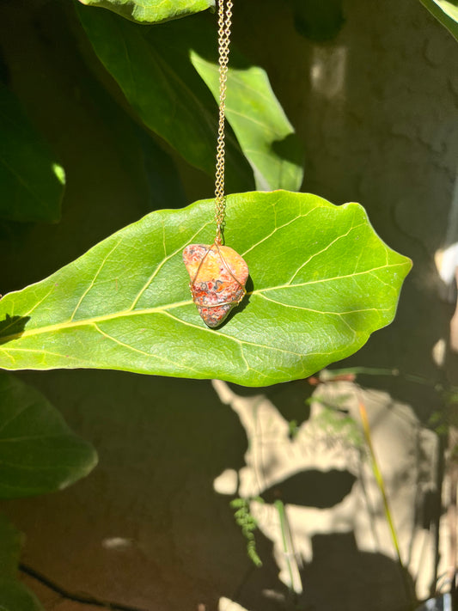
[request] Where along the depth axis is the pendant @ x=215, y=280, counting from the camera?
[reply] The distance between the lens and the pendant @ x=215, y=280 is 31.5 cm.
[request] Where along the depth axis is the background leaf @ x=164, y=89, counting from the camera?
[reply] The distance between the lens and the background leaf @ x=164, y=89 is 34.3 cm.
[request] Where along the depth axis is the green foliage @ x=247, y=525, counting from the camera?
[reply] The distance between the lens and the green foliage @ x=247, y=525 is 48.8 cm.
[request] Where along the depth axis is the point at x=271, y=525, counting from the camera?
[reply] The distance between the lens and the point at x=271, y=525 is 49.3 cm.
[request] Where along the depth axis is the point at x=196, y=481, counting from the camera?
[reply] The distance between the lens and the point at x=196, y=481 is 48.8 cm.
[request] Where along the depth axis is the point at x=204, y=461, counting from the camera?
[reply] The distance between the lens and the point at x=204, y=461 is 48.9 cm.
